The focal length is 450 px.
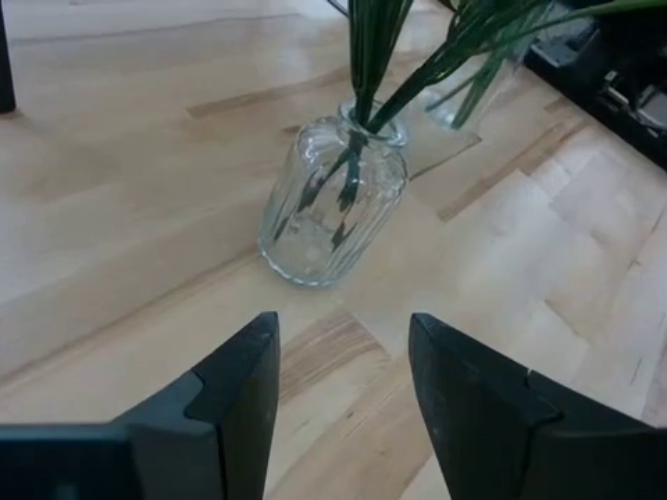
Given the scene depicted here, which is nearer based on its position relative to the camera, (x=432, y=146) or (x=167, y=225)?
(x=167, y=225)

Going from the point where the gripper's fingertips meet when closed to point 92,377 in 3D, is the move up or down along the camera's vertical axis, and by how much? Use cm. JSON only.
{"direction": "down", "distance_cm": 3.3}

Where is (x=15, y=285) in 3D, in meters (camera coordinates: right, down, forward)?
(-0.140, 0.016, 0.188)

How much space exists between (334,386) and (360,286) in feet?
0.225

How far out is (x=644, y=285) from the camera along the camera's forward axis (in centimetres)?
40.5

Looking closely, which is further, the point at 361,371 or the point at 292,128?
the point at 292,128

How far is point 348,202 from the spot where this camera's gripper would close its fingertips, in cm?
10.9

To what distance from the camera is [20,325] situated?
0.179 m

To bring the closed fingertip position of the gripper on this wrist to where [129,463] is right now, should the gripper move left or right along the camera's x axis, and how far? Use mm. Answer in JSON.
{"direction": "left", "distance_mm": 19}

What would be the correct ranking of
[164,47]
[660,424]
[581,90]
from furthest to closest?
[581,90], [164,47], [660,424]

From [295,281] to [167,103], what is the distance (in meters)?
0.161

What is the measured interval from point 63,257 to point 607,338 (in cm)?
35.8

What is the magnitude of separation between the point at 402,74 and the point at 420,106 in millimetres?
57

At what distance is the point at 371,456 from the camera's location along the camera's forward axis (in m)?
0.208

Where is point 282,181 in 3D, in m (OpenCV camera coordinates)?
(-0.026, -0.035, 0.228)

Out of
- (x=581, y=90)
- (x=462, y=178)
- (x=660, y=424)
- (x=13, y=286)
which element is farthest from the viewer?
(x=581, y=90)

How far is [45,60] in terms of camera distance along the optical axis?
0.928 feet

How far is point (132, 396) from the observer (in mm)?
181

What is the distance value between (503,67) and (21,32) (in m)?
0.332

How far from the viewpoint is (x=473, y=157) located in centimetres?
43.1

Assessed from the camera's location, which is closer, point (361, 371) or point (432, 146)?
point (361, 371)

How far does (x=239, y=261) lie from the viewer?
0.246m

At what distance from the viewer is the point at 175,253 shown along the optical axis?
23.2 centimetres

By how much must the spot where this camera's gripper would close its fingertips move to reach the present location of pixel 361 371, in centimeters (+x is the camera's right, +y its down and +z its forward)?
(1.1, 4.3, 12.4)

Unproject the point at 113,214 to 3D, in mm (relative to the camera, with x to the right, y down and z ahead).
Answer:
(-117, -19, 231)

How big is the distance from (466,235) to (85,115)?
0.899ft

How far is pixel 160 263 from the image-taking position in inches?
8.86
